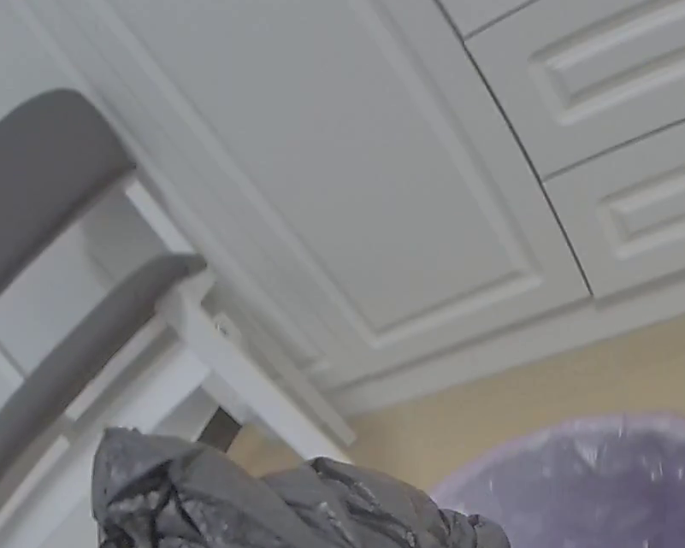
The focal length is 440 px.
please estimate depth for the spot at pixel 387,128
Answer: 544 mm
depth from camera for the spot at pixel 90,49
Answer: 619 mm
Determine whether the spot at pixel 284,312 is located at a distance greater than 440 mm from the camera. Return a boolean.
Answer: true
